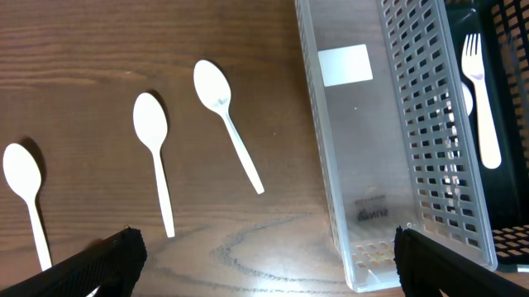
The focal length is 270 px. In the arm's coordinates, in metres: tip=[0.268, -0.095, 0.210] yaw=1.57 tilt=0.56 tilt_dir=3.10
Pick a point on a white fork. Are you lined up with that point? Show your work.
White fork: at (473, 57)
Going straight down, the gripper lands at: (260, 196)
Error right in the image ~ 0.252 m
Error up in the image ~ 0.166 m
Image right, in the arm's axes = (cos(yaw), sin(yaw)) = (cos(1.57), sin(1.57)) = (0.001, 1.000)
Image up, in the arm's axes = (-sin(yaw), cos(yaw)) = (-1.000, 0.001)
Move = error right * image right + error up * image up = 0.252 * (0.001, 1.000) + 0.166 * (-1.000, 0.001) = (-0.166, 0.252) m
Target = tip + move = (0.268, -0.095) + (-0.166, 0.252) = (0.102, 0.157) m
Distance to move = sqrt((-0.166)**2 + 0.252**2) = 0.302 m
Lined up (within 0.02 m)? 0.302 >= 0.02, so no
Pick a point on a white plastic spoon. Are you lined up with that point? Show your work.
White plastic spoon: at (21, 168)
Going straight down, the gripper lands at: (260, 196)
Error right in the image ~ -0.277 m
Error up in the image ~ 0.030 m
Image right, in the arm's axes = (cos(yaw), sin(yaw)) = (cos(1.57), sin(1.57)) = (0.001, 1.000)
Image up, in the arm's axes = (-sin(yaw), cos(yaw)) = (-1.000, 0.001)
Move = error right * image right + error up * image up = -0.277 * (0.001, 1.000) + 0.030 * (-1.000, 0.001) = (-0.030, -0.277) m
Target = tip + move = (0.268, -0.095) + (-0.030, -0.277) = (0.238, -0.372) m
Distance to move = sqrt((-0.030)**2 + (-0.277)**2) = 0.279 m
Lined up (within 0.02 m)? 0.279 >= 0.02, so no
